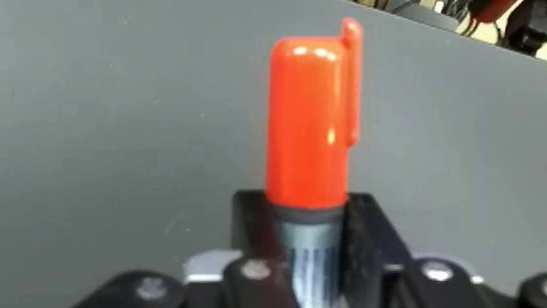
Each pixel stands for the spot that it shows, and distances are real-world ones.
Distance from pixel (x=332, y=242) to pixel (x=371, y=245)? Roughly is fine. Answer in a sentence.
Measured in 3D, the distance from pixel (x=371, y=245) to pixel (x=332, y=242) is 18 mm.
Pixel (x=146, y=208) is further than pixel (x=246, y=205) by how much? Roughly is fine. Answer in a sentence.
The distance from the camera to pixel (x=146, y=208) exceeds that to pixel (x=246, y=205) by 203 mm.
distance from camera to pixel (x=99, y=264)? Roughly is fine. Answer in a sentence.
Pixel (x=99, y=264) appears at a camera distance of 352 mm.
